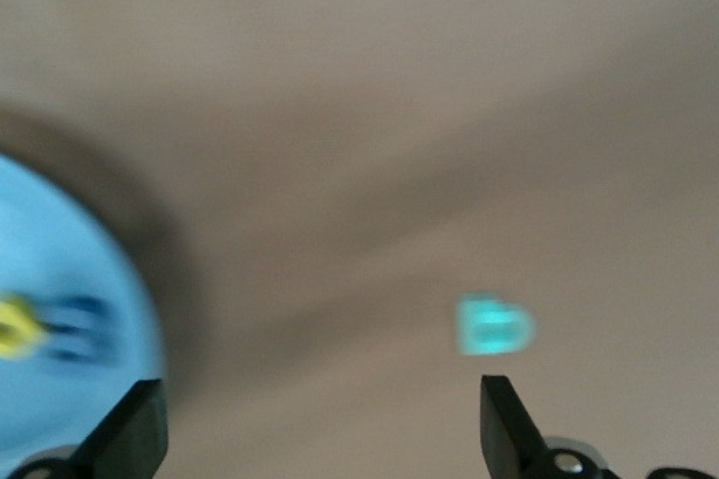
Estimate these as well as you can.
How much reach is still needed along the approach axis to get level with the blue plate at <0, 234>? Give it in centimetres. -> 5.8 centimetres
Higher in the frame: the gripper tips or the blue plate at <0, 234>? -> the blue plate at <0, 234>
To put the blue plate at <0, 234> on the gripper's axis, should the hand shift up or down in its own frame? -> up
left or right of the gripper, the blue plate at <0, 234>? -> left
